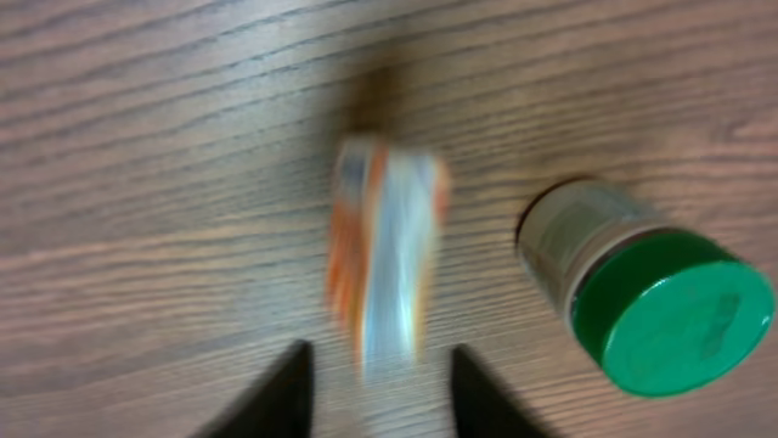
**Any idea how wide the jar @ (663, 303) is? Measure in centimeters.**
6.3 cm.

